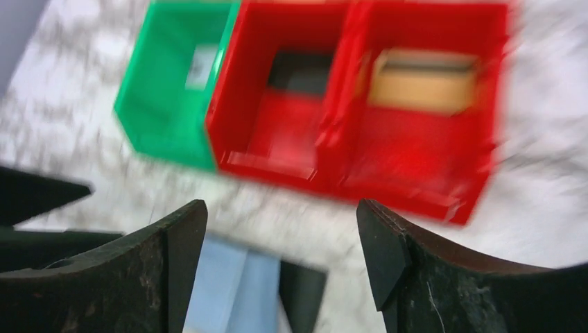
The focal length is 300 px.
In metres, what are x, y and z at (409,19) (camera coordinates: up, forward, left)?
(0.131, 0.263, -0.100)

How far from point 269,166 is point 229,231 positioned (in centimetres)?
9.9

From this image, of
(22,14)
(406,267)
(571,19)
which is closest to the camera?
(406,267)

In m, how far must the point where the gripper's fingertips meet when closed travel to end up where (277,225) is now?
0.180

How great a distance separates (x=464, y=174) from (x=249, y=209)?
0.706 feet

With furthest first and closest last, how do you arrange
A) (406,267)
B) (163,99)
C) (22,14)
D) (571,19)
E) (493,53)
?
1. (22,14)
2. (163,99)
3. (571,19)
4. (493,53)
5. (406,267)

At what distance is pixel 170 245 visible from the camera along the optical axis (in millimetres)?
106

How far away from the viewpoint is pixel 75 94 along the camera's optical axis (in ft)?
1.518

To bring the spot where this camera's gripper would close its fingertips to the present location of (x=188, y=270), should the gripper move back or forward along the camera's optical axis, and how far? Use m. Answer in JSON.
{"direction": "back", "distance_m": 0.027}

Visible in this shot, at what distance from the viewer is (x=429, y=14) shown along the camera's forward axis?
252 mm

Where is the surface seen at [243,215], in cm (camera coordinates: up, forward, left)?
(-5.3, 33.8, 6.0)

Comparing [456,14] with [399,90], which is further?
[399,90]

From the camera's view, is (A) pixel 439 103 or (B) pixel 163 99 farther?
(B) pixel 163 99

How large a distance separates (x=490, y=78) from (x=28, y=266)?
339 mm

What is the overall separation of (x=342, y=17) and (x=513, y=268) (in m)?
0.274

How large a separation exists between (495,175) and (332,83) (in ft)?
0.569

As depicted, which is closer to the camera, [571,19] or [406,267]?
[406,267]

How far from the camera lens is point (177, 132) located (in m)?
0.386

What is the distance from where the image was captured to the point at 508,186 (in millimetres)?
270

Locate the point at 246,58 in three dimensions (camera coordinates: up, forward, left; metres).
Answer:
(0.115, 0.314, 0.052)

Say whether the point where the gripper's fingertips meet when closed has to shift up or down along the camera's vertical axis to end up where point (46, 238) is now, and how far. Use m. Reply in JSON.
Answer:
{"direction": "down", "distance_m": 0.024}

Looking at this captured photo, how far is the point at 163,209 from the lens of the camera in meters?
0.370

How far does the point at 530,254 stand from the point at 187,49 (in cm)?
43.5

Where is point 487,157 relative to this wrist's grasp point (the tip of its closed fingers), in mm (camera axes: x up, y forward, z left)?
(26, 61, -142)

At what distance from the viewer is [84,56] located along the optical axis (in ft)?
1.563

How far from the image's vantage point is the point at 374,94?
316 mm

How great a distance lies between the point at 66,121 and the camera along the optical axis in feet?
1.493
